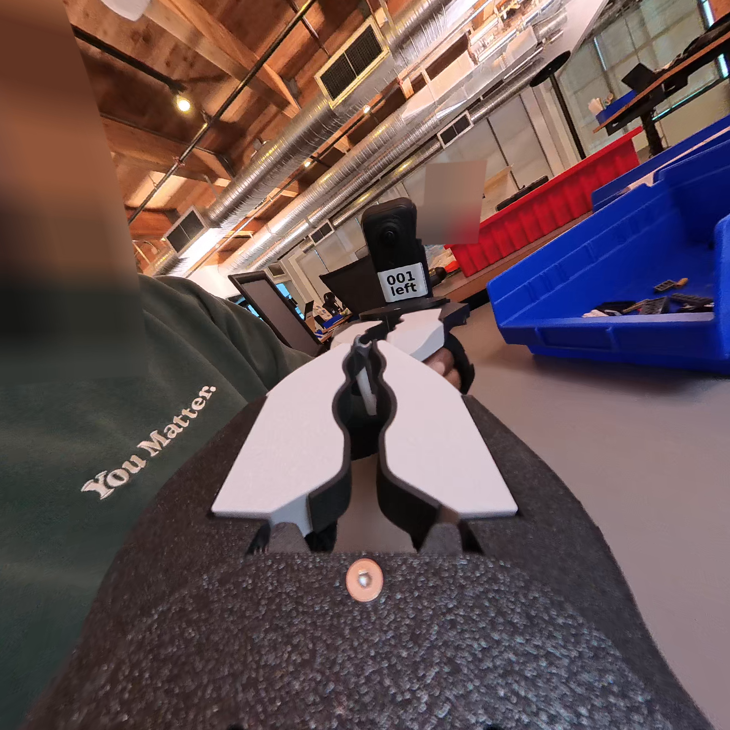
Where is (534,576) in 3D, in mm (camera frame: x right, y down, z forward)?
(30, 37, 53)

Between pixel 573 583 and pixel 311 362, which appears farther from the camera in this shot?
pixel 311 362

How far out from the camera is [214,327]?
1.174 feet

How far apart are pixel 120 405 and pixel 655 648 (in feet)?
1.015

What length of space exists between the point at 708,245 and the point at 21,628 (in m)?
0.663

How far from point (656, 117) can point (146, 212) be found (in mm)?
6450

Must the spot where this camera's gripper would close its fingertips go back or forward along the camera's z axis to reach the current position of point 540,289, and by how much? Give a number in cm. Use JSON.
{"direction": "forward", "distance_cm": 22.4}

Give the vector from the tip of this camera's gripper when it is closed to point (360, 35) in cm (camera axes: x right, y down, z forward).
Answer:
(-4.2, -293.6, 259.3)

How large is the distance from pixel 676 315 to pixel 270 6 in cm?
406.9

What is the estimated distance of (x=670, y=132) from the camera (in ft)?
12.894

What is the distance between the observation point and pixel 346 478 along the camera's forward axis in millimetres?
72

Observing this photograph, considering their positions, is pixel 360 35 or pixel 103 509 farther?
pixel 360 35

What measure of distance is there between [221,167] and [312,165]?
1629 millimetres

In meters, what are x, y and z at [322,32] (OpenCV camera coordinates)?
(-0.432, -3.422, 3.148)

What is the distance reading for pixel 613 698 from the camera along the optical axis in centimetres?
3.9

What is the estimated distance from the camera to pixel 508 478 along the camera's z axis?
0.070m

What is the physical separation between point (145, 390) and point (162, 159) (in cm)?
396.4

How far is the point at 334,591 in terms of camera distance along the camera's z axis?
0.048 metres

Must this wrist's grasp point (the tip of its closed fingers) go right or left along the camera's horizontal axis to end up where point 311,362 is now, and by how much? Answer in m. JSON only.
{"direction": "left", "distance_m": 0.019}

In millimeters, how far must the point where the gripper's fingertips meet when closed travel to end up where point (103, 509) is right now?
208

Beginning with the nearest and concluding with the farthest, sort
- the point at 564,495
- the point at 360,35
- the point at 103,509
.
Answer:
the point at 564,495
the point at 103,509
the point at 360,35

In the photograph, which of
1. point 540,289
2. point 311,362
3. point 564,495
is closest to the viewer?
point 564,495

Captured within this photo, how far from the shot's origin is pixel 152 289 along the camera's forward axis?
0.336 meters

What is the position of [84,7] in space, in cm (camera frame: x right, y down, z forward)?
(-184.8, -235.4, 201.6)

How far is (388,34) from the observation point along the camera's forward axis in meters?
2.783

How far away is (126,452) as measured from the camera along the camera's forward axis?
0.746 feet

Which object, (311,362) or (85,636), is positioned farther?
(311,362)
